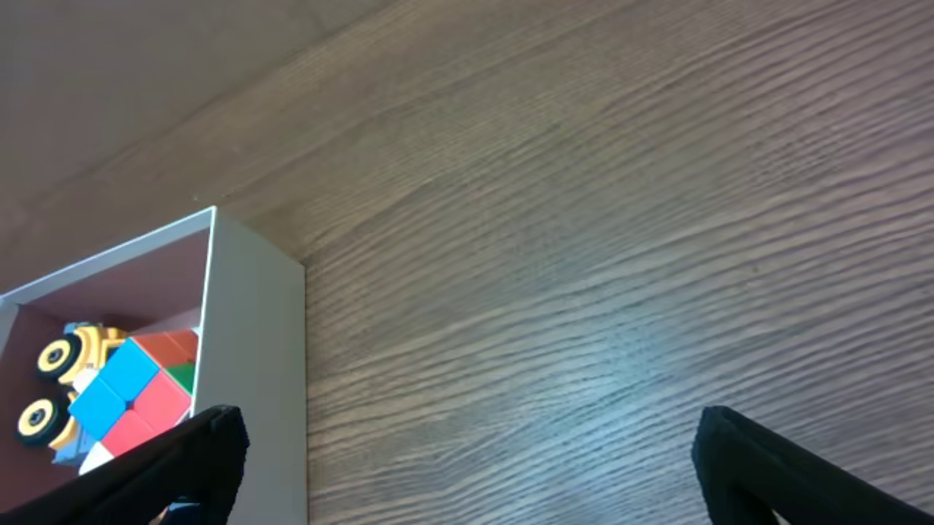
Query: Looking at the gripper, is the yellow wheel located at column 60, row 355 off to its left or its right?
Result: Left.
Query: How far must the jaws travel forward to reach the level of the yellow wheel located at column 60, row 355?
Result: 19.8 cm.
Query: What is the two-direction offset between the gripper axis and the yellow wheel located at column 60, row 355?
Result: Left 28.4 cm and down 12.6 cm.
